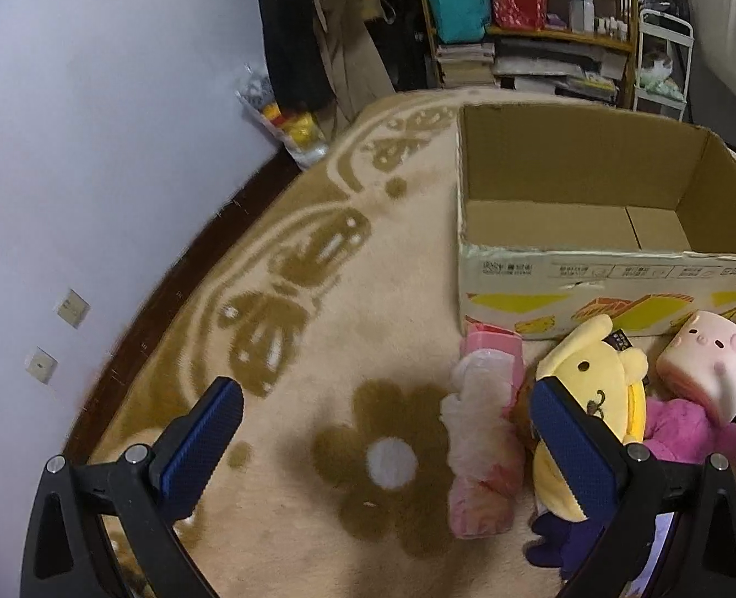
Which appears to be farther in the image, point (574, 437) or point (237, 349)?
point (237, 349)

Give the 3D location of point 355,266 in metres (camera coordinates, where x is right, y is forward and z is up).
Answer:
(-0.012, 0.306, 0.029)

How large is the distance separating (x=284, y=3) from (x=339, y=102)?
0.41 metres

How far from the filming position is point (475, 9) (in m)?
0.69

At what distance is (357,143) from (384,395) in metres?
0.38

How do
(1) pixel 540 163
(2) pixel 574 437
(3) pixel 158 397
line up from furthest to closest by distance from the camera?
(3) pixel 158 397 → (1) pixel 540 163 → (2) pixel 574 437

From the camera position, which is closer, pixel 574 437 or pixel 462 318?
pixel 574 437

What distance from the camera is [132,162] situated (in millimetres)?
753

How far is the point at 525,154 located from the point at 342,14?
0.93 meters

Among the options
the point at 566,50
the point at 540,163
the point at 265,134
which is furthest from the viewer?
the point at 265,134

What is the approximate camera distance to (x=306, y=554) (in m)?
0.18

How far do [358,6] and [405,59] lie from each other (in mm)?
273

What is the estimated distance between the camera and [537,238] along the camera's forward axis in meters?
0.27

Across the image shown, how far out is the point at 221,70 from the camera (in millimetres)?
859

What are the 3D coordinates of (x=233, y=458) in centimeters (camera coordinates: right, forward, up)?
(-10.2, 22.3, -12.1)

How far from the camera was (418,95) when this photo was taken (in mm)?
533

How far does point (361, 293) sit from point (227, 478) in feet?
0.61

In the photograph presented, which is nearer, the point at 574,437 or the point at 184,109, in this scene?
the point at 574,437

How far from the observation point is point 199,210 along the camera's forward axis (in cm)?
103.2

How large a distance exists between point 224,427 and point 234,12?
4.191 feet

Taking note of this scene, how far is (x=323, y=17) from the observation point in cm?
74.8

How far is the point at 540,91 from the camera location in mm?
869

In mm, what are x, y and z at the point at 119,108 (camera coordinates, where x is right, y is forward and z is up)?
(-708, 644, 512)
